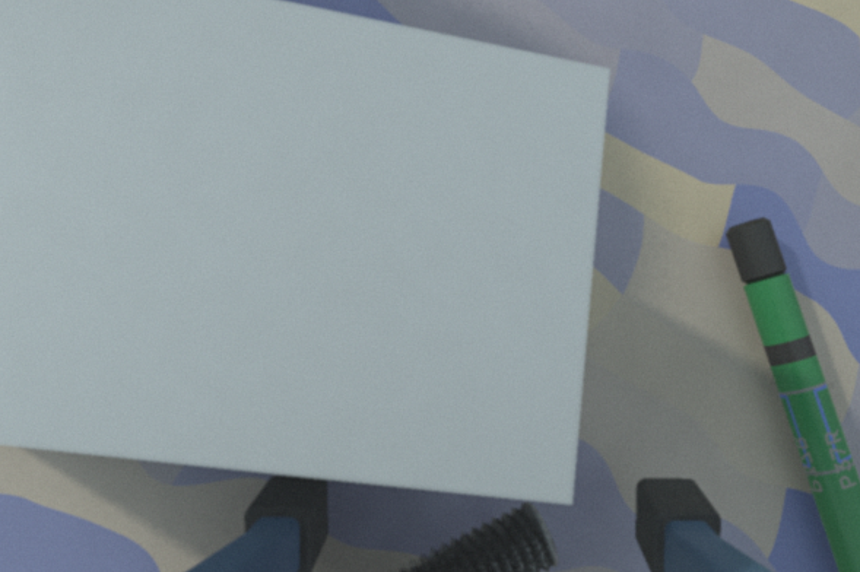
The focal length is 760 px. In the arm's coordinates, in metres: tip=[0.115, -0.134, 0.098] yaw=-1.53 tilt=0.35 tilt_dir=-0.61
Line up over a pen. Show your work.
Pen: pixel (812, 416)
Going straight down, the gripper lands at: (470, 501)
Offset right in the image ≈ 0.067 m
Offset up in the image ≈ 0.016 m
Image right, in the arm's axes = (cos(yaw), sin(yaw)) = (cos(-1.53), sin(-1.53)) = (0.041, -0.999)
Image up, in the arm's axes = (-sin(yaw), cos(yaw)) = (0.999, 0.041)
Move = offset right × image right + offset up × image up = 0.067 × (0.041, -0.999) + 0.016 × (0.999, 0.041) = (0.019, -0.066) m
New position = tip + move = (0.115, -0.134) + (0.019, -0.066) = (0.134, -0.200) m
Length of the move = √(0.019² + (-0.066)²) = 0.069 m
Already lined up (within 0.02 m)? 0.069 ≥ 0.02, so no
